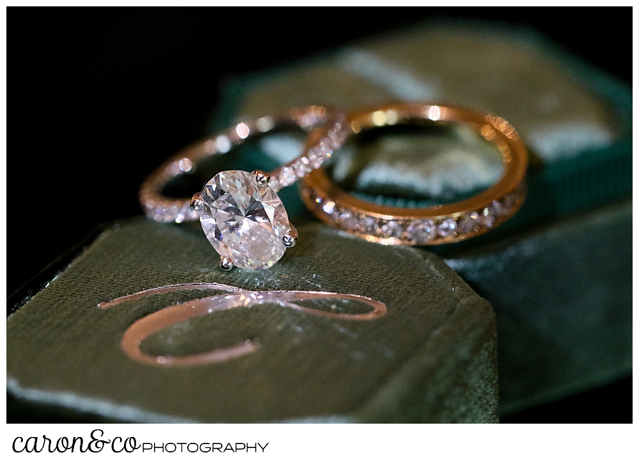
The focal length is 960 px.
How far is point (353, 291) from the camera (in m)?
0.082
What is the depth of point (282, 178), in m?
0.088
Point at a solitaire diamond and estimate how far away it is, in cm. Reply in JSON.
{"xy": [244, 220], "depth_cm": 8.3}
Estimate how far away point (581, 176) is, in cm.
9.9
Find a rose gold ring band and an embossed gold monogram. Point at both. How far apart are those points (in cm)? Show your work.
Rose gold ring band: at (431, 216), depth ≈ 8.7 cm
Embossed gold monogram: at (220, 305), depth ≈ 8.1 cm
Difference across the image ≈ 2.0 cm
Depth difference = 8.7 - 8.1 = 0.6 cm
Distance = sqrt(difference across the image^2 + depth difference^2) = sqrt(2.0^2 + 0.6^2) = 2.1 cm
